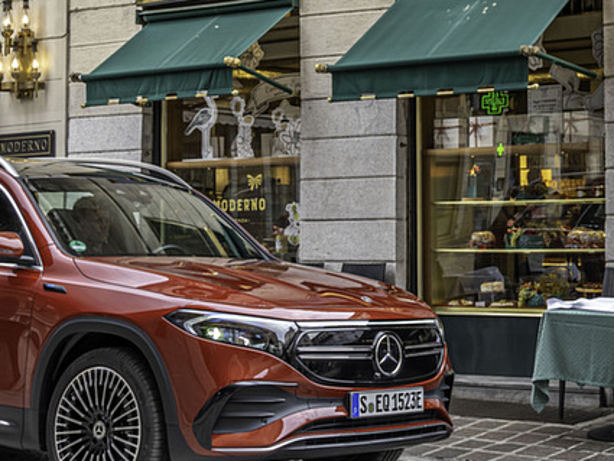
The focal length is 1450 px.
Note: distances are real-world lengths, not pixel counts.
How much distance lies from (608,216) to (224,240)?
4472 mm

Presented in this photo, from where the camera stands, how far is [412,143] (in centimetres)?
1321

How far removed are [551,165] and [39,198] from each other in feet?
19.2

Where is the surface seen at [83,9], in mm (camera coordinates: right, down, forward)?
(-2415, -2391, 15431)

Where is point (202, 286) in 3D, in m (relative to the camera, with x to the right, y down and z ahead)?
(-0.51, 0.28, 7.08)

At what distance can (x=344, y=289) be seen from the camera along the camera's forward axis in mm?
7533

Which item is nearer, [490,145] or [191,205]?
[191,205]

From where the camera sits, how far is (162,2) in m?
14.7

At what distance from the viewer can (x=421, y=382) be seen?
741 cm

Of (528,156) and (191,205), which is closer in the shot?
(191,205)

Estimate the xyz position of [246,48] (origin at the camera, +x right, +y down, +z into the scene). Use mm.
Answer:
(-559, -1681, 13315)

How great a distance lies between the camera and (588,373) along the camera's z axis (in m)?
9.87

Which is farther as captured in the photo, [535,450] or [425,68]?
[425,68]

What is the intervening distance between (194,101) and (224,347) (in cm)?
838

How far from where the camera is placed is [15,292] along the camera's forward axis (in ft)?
24.3

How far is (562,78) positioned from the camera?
12267mm

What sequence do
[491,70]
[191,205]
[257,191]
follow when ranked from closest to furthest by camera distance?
[191,205], [491,70], [257,191]

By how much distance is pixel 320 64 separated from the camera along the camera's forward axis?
528 inches

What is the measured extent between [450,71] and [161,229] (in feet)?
13.9

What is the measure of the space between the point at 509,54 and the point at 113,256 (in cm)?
480

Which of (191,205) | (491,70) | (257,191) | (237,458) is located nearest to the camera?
(237,458)

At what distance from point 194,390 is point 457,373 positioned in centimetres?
635

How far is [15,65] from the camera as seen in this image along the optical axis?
51.7 feet
